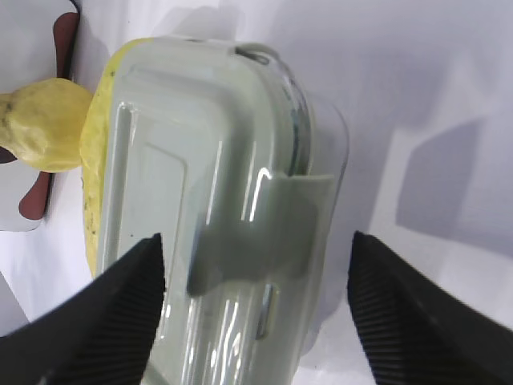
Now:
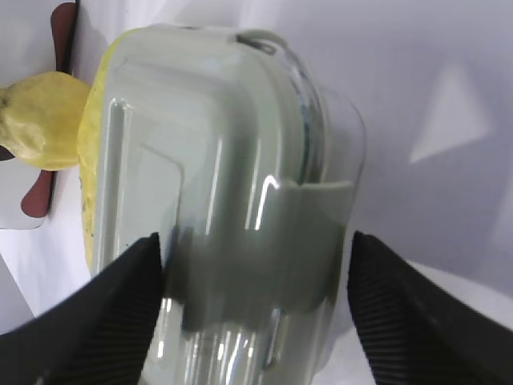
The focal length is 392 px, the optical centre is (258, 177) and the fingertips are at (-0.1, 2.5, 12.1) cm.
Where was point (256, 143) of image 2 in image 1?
[252, 140]
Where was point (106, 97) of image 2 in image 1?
[114, 101]
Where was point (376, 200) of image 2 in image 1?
[358, 193]
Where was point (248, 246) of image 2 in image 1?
[244, 229]
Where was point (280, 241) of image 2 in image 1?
[273, 224]
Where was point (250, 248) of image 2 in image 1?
[246, 230]
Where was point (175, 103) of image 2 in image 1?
[180, 106]
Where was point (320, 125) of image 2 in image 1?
[307, 126]
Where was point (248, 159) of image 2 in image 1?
[245, 154]
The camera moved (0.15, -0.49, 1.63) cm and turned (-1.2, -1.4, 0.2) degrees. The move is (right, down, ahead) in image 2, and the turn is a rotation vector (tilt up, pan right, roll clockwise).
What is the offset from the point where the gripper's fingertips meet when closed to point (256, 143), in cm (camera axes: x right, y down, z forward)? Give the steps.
Match in image 1: (252, 140)
Lens distortion: small
Without the rotation = (252, 140) rotated by (1.2, 1.4, -0.2) degrees = (261, 132)
Parallax in y = 132 - 143 = -11 px
Pixels from centre = 132 - 177 = -45 px
Depth = (focal length * move down - pixels from centre * move ahead) / parallax = (392 * (-0.49) - (-45) * 1.63) / (-11) = (-192.08 - (-73.35)) / (-11) = -118.73 / (-11) = 10.8 cm
Right of the camera = (x - centre x) * depth / focal length = (256 - 258) * 10.8 / 392 = -0.1 cm
Down from the camera = (y - centre y) * depth / focal length = (143 - 177) * 10.8 / 392 = -0.9 cm
From the fingertips = (right, down, depth) - fingertips = (-0.1, -0.9, 10.8) - (-0.1, 2.5, 12.1) = (0.0, -3.4, -1.3) cm
If I closed now, would that point be between the fingertips? no
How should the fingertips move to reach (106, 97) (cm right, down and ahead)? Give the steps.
Match in image 1: (114, 101)
Lens distortion: small
Without the rotation = (114, 101) rotated by (1.2, 1.4, -0.2) degrees = (124, 94)
Parallax in x = 124 - 106 = 18 px
Pixels from centre = 124 - 258 = -134 px
Depth = (focal length * move right - pixels from centre * move ahead) / parallax = (392 * 0.15 - (-134) * 1.63) / 18 = (58.8 - (-218.42)) / 18 = 277.22 / 18 = 15.4 cm
Right of the camera = (x - centre x) * depth / focal length = (106 - 258) * 15.4 / 392 = -6.0 cm
Down from the camera = (y - centre y) * depth / focal length = (97 - 177) * 15.4 / 392 = -3.1 cm
From the fingertips = (right, down, depth) - fingertips = (-6.0, -3.1, 15.4) - (-0.1, 2.5, 12.1) = (-5.9, -5.6, 3.3) cm
If I closed now, would that point be between the fingertips? no
